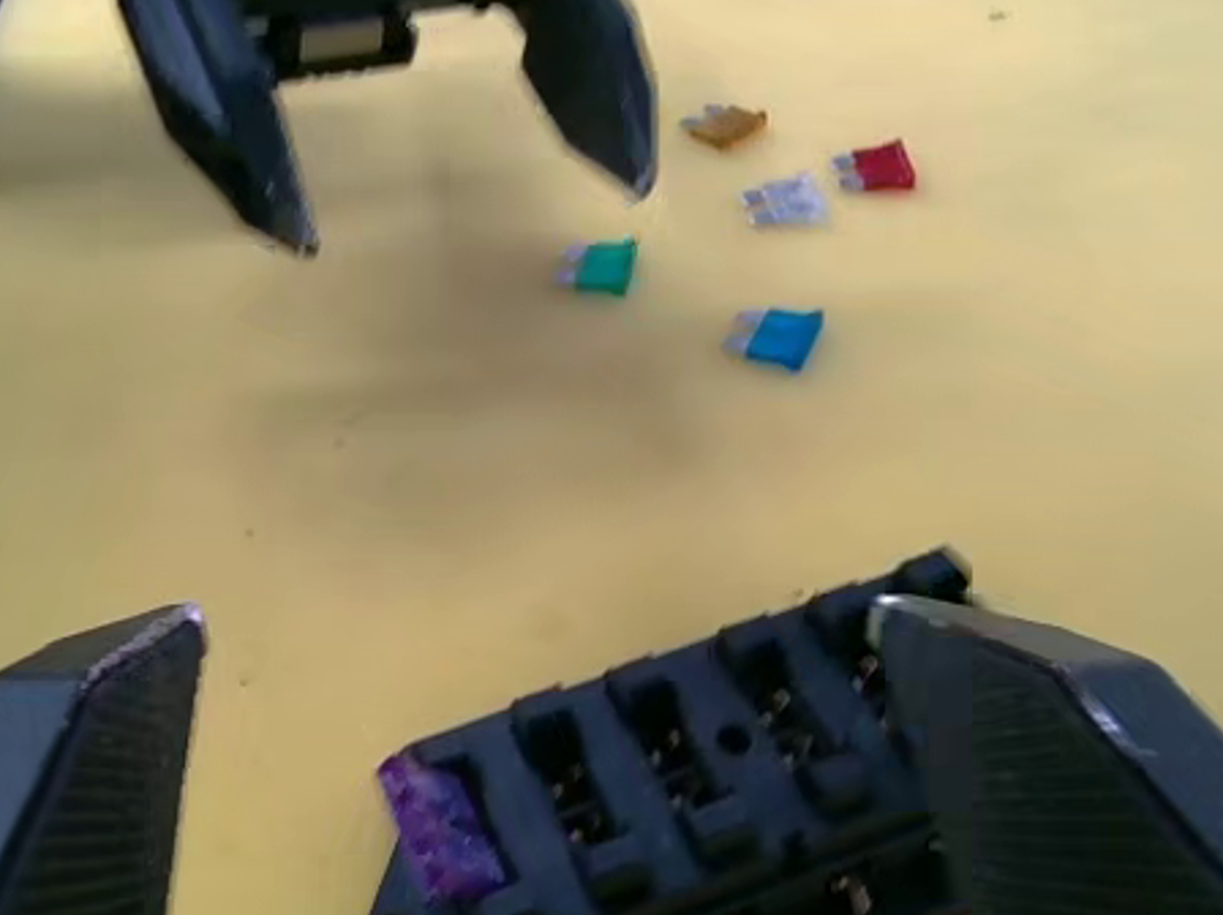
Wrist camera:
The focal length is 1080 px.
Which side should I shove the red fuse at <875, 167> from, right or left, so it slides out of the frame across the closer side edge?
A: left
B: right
A: left
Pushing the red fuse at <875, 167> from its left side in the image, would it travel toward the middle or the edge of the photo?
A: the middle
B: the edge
B: the edge
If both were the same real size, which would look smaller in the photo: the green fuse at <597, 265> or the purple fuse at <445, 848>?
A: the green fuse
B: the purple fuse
A: the green fuse
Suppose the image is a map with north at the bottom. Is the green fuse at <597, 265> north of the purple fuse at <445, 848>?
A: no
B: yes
A: no
